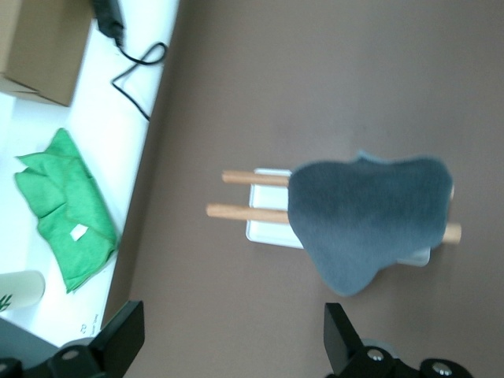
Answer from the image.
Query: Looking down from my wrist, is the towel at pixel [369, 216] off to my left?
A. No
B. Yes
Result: A
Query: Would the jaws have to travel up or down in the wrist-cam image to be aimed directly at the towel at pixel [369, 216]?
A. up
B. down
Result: A
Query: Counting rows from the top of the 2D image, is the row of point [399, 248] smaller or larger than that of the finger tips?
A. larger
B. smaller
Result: B
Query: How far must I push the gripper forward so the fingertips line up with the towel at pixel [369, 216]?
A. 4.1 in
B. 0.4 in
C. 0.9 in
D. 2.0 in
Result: A
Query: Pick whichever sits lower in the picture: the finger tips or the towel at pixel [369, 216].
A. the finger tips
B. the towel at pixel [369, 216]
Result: A
